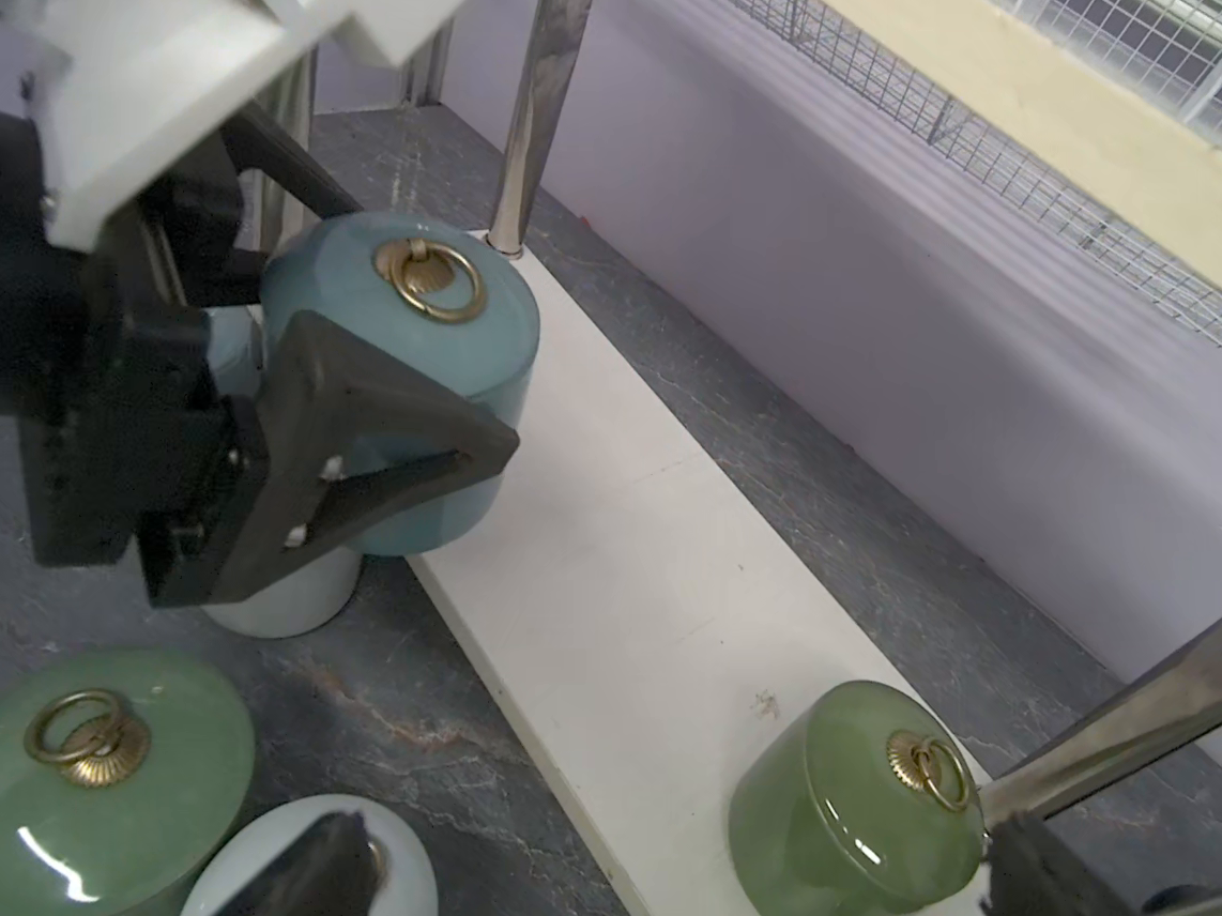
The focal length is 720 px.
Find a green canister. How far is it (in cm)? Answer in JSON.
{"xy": [852, 809], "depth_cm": 25.6}
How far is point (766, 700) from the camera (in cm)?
36.8
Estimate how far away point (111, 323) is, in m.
0.127
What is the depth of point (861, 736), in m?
0.272
